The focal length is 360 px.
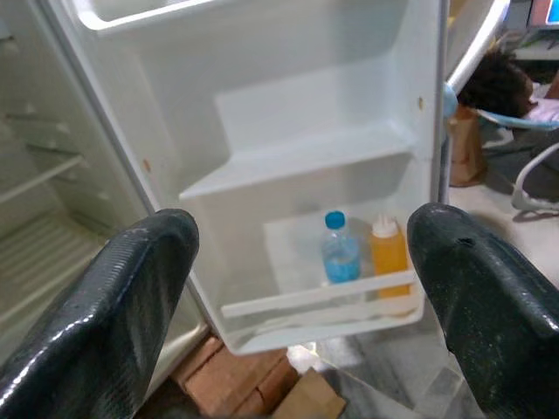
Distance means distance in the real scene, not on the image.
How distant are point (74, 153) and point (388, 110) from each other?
503mm

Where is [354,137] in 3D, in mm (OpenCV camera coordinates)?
(99, -102, 480)

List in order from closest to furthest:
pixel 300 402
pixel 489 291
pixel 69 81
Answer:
pixel 489 291
pixel 69 81
pixel 300 402

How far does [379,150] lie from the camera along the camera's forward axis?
1.474ft

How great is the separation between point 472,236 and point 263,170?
15.93 inches

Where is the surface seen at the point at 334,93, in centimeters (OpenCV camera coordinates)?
(6.9, -15.7, 46.2)

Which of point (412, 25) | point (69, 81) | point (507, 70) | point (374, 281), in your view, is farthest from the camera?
point (507, 70)

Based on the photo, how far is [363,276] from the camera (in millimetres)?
598

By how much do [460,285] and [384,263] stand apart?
52.7 centimetres

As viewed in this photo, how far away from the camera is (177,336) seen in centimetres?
74.3

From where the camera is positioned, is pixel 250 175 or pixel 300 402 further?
pixel 300 402

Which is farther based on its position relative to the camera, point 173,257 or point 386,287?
point 386,287

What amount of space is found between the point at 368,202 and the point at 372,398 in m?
0.534

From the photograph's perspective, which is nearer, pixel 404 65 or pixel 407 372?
pixel 404 65

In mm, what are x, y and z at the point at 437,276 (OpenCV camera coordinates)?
(38, 16, 84)

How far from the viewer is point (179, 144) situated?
0.486 metres

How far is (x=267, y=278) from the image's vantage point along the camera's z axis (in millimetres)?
660

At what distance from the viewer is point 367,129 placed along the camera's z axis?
48.4 centimetres

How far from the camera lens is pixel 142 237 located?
2.88 inches

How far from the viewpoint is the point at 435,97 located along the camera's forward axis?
38.7 cm

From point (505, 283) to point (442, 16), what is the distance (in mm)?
367

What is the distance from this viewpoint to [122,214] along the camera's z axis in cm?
61.9

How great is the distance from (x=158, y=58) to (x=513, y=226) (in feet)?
4.084
